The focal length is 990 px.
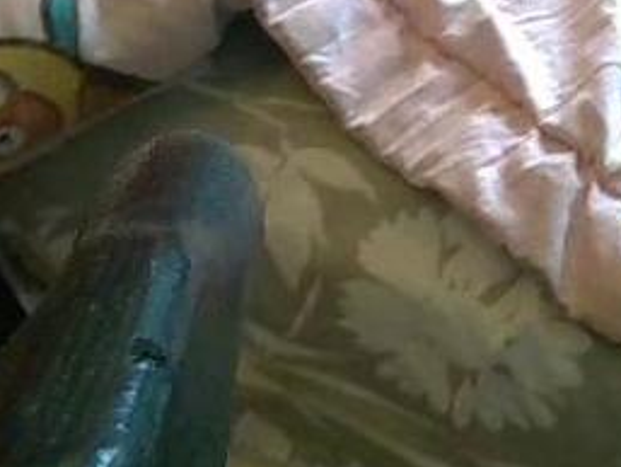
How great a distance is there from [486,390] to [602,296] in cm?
7.4

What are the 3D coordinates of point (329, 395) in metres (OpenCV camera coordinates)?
(0.009, 0.076, 0.472)

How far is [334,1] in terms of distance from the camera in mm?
416

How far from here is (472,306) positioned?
39.4 cm

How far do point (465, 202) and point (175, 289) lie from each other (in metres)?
0.32

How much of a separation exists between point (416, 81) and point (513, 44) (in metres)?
0.04

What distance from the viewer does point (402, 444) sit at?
46.6cm

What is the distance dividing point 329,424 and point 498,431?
0.333 feet

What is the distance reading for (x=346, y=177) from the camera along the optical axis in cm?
41.5

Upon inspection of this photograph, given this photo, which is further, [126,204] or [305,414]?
[305,414]

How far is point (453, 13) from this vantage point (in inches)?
16.42

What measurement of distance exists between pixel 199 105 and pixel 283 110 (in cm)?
4.0

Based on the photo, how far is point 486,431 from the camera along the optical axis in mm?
423

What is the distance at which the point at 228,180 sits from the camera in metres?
0.10

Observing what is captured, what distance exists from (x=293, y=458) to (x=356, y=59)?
8.97 inches

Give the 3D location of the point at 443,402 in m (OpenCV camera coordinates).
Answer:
(0.057, 0.073, 0.426)

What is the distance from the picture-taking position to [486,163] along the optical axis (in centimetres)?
38.8

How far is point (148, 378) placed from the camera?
65 mm

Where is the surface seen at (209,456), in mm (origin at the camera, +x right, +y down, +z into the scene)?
(-8, 17, 77)
